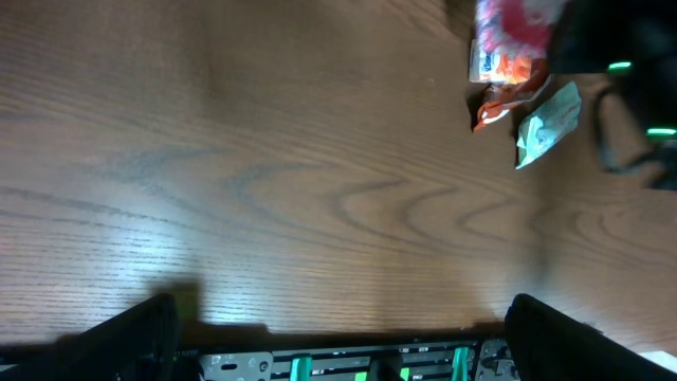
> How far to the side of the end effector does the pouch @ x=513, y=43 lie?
Right by 19.8 cm
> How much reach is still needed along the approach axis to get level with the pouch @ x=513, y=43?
~35.7 cm
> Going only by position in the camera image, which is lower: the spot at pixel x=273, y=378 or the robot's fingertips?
The spot at pixel x=273, y=378
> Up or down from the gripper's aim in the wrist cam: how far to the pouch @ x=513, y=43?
Up by 5.2 cm
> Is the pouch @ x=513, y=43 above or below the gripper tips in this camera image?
Above
